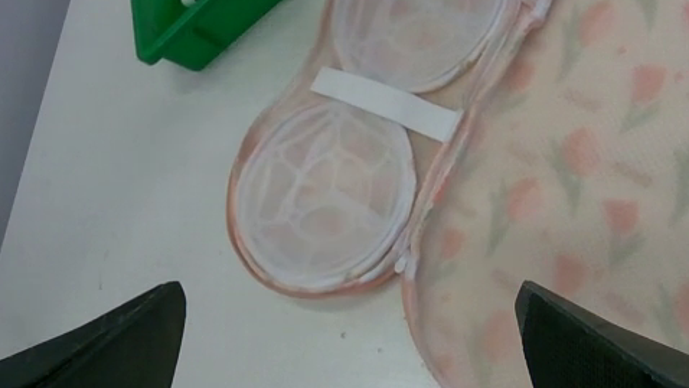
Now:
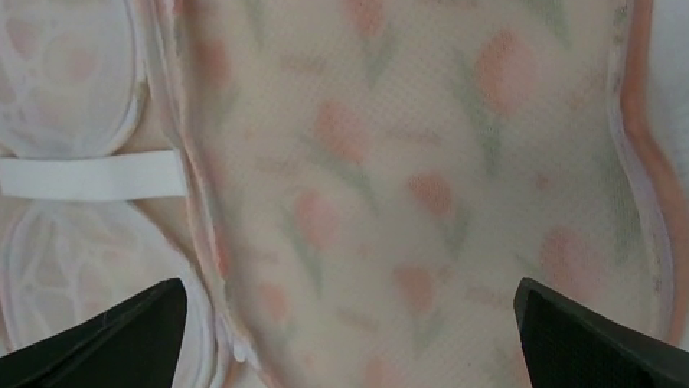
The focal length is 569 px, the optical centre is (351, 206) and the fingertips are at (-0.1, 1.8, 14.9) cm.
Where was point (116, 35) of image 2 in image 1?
[468, 31]
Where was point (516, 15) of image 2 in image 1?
out of view
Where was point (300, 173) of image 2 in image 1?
[534, 164]
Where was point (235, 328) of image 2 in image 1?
[413, 244]
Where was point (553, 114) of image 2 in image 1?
out of view
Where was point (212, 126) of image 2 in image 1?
[492, 111]
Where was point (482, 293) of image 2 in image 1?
[617, 300]
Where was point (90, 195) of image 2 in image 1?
[378, 110]
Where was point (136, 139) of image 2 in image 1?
[435, 94]
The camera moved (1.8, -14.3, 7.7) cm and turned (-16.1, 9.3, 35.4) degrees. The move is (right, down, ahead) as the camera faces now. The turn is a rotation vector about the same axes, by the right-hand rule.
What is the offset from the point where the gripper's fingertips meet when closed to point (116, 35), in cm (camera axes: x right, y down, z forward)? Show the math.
Same point in image 1: (468, 31)
Lens distortion: small
Without the rotation = (468, 31) rotated by (16.1, -9.3, -35.4) degrees = (197, -168)
Shift in y = -168 - 35 = -203 px
Pixels from centre = -168 - 206 = -374 px
Depth = (focal length · move down - pixels from centre · move ahead) / shift = (569 · (-14.3) - (-374) · 7.7) / (-203) = (-8136.7 - (-2879.8)) / (-203) = -5256.9 / (-203) = 25.9 cm
Right of the camera ≈ -10.8 cm
Down from the camera ≈ -7.9 cm
Offset = (right, down, depth) - fingertips = (-10.8, -7.9, 25.9) - (-0.1, 1.8, 14.9) = (-10.7, -9.7, 11.0) cm
If I closed now, would that point be between the fingertips? no
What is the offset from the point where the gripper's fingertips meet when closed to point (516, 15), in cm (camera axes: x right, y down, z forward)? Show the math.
Same point in image 1: out of view, so can't triangulate
Depth by eye ≈ 19.4 cm
Right of the camera = (x - centre x) · depth / focal length = (516 - 351) · 19.4 / 569 = 5.6 cm
Down from the camera = (y - centre y) · depth / focal length = (15 - 206) · 19.4 / 569 = -6.5 cm
Offset = (right, down, depth) - fingertips = (5.6, -6.5, 19.4) - (-0.1, 1.8, 14.9) = (5.7, -8.3, 4.5) cm
If I closed now, would that point be between the fingertips? no
